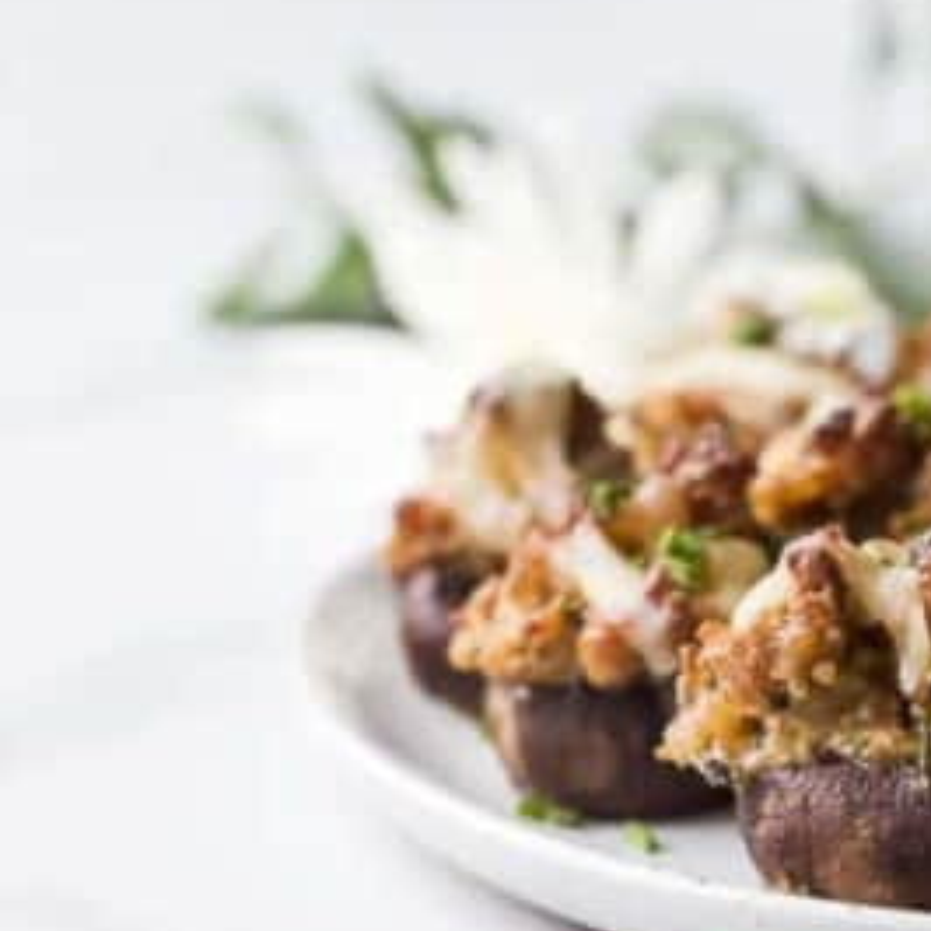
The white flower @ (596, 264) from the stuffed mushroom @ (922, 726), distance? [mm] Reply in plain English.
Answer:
The distance of the white flower @ (596, 264) from the stuffed mushroom @ (922, 726) is about 170 millimetres.
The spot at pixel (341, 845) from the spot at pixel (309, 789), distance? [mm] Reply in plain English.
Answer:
The distance of the spot at pixel (341, 845) from the spot at pixel (309, 789) is about 20 millimetres.
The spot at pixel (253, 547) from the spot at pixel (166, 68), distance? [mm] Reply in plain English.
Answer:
The distance of the spot at pixel (253, 547) from the spot at pixel (166, 68) is about 262 millimetres.
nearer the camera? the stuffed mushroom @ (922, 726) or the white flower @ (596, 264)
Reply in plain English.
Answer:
Between the stuffed mushroom @ (922, 726) and the white flower @ (596, 264), the one closer to the camera is the stuffed mushroom.
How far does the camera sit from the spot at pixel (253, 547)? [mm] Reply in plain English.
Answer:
The spot at pixel (253, 547) lies at roughly 827 millimetres from the camera.
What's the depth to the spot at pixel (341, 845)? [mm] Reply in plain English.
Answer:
The camera is separated from the spot at pixel (341, 845) by 716 millimetres.
